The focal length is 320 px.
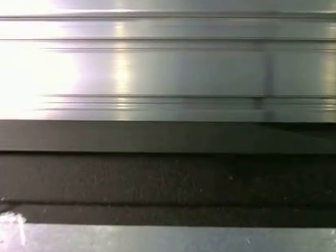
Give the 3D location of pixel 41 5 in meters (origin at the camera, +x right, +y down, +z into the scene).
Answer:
(-0.087, -0.083, 0.227)

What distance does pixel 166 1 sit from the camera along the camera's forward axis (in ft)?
0.704

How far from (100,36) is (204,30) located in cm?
7.1

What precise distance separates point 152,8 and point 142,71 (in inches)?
1.68

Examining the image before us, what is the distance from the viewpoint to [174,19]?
21.5cm

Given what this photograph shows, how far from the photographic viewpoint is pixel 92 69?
0.227 metres

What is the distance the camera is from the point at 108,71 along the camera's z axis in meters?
0.225

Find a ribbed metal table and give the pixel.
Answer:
[202, 19]

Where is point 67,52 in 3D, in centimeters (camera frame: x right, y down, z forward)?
(-6.8, -5.1, 22.8)

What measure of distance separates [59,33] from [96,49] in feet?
0.090

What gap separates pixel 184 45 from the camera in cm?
21.6

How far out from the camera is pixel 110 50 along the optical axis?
0.224 meters

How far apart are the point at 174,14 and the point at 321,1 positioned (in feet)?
0.320

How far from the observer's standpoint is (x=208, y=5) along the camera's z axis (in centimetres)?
21.1

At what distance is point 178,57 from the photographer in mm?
218
